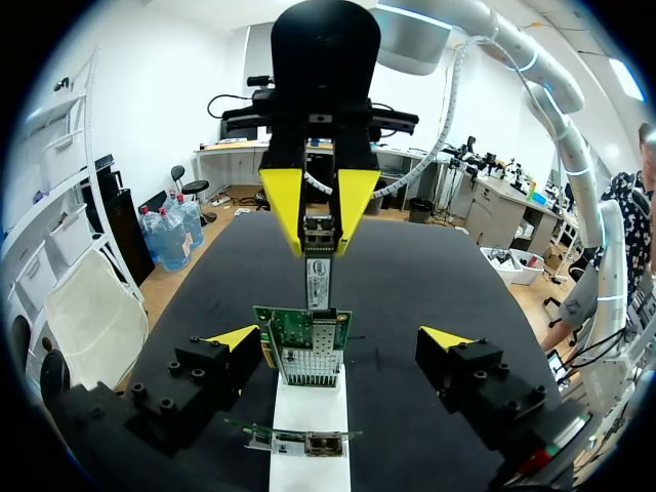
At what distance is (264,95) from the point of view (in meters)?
0.124

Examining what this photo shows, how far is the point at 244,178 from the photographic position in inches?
113.92

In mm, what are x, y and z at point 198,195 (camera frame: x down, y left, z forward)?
(-700, 1763, 2250)

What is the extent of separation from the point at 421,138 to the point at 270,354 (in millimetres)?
2936

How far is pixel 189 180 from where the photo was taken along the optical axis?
207.0cm

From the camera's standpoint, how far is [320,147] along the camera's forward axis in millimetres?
1973

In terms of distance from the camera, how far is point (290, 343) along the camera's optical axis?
15.3cm

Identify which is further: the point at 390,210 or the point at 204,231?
the point at 390,210

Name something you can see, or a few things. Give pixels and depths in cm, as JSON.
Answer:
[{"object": "slim optical module", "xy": [319, 278], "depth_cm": 12.6}]

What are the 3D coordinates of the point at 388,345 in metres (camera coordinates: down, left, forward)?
(0.133, -0.071, 0.274)

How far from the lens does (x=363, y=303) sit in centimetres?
33.7

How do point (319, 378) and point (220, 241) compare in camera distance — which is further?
point (220, 241)

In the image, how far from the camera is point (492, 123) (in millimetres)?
2023

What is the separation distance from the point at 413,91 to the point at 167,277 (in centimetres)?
329.6

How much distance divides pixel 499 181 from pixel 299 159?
2.684m

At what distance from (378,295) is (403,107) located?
276.4 cm

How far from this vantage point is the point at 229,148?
6.675 feet

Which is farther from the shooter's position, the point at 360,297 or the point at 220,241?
the point at 220,241
